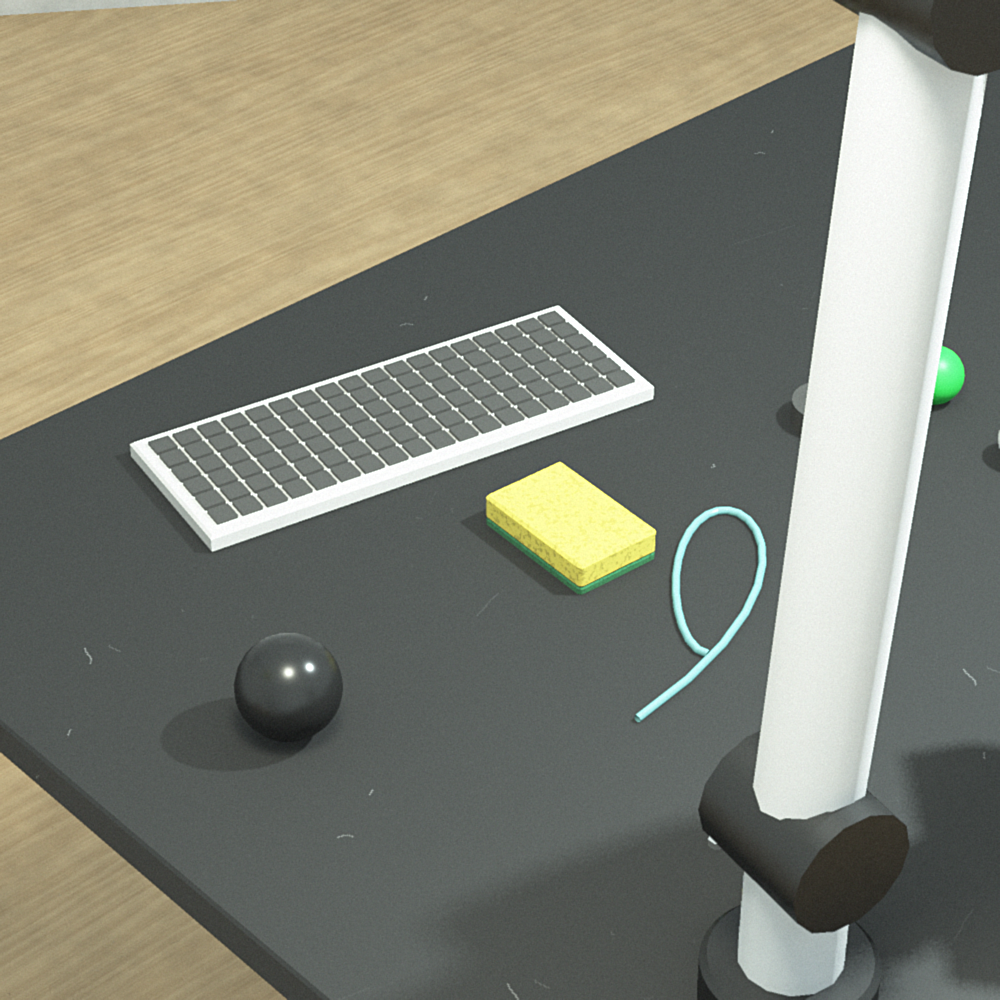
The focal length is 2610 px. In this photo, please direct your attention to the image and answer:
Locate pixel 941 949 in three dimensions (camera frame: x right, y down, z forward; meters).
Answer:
(0.248, 0.253, 1.471)

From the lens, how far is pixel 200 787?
1.578 metres

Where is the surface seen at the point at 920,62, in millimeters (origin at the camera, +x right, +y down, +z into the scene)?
(175, -182, 1086)

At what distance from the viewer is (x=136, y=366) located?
350.7 cm

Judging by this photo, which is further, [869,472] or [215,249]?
[215,249]

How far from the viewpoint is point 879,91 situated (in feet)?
3.615

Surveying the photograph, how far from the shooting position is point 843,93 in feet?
7.568

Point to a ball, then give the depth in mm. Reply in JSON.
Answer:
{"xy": [288, 687], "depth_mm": 1569}

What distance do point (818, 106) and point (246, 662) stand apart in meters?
0.935

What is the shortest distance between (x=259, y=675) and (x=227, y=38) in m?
2.876

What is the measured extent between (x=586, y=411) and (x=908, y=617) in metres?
0.303

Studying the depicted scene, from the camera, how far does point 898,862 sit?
1353 millimetres

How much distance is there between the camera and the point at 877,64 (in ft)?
3.600

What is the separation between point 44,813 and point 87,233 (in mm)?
1228

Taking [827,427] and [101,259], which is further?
[101,259]

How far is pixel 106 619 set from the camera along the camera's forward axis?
67.25 inches

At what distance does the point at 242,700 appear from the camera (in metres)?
1.583

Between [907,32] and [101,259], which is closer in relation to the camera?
[907,32]
